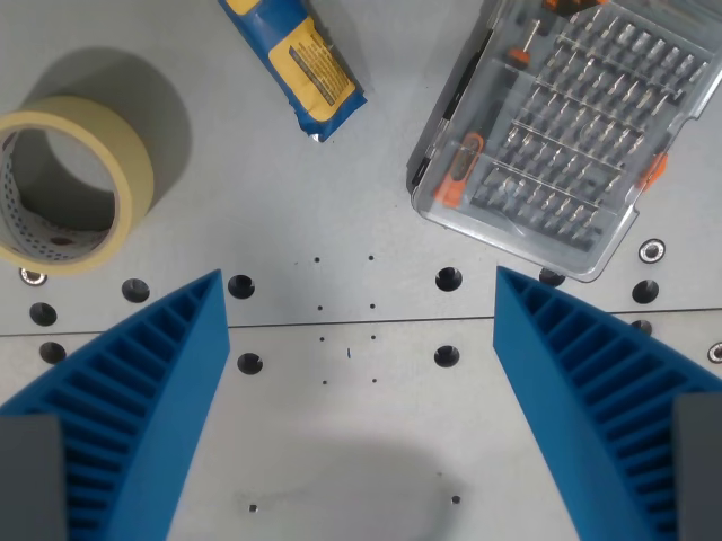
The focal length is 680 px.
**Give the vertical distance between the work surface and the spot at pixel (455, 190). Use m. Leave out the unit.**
0.018

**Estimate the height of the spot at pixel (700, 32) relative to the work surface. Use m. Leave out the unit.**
0.017

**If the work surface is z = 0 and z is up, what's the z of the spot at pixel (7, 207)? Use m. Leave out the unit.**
0.026

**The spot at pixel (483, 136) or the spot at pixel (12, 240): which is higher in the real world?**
spot at pixel (12, 240)

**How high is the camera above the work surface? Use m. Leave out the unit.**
0.419

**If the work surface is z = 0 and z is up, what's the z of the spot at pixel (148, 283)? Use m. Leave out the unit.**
0.000

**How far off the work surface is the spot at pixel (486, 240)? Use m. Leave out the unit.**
0.015

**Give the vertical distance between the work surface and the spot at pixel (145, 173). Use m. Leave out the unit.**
0.015

